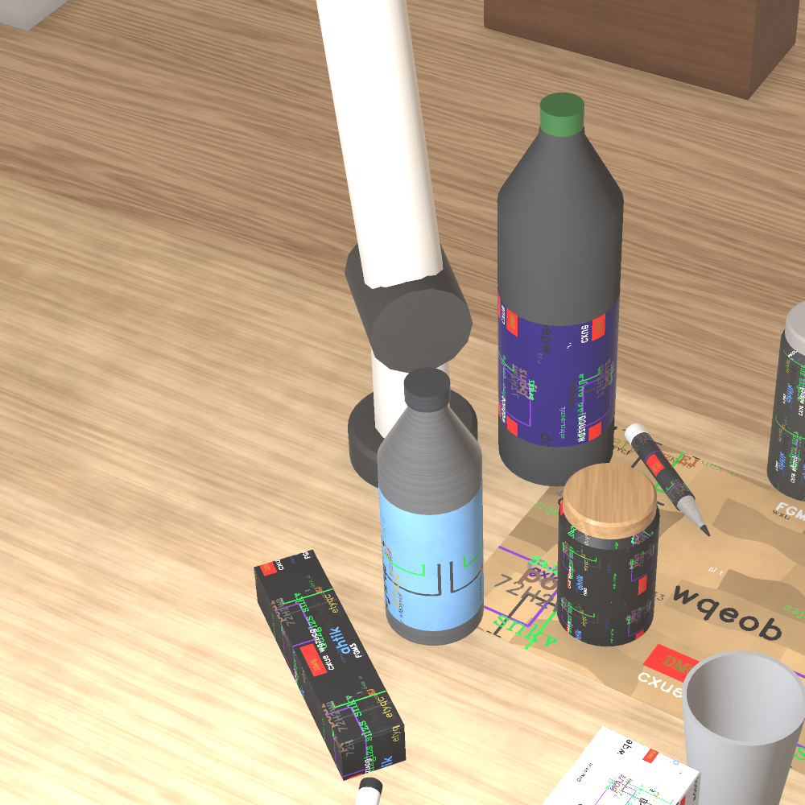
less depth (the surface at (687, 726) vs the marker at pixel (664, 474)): The surface at (687, 726).
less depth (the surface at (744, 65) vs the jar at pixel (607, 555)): The jar at pixel (607, 555).
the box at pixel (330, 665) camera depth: 1.4 metres.
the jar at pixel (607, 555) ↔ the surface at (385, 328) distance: 0.2 metres.
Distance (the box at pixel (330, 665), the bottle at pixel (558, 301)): 0.3 metres.
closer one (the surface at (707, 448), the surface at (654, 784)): The surface at (654, 784).
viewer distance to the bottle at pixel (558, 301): 1.5 metres.
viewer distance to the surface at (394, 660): 1.5 metres.
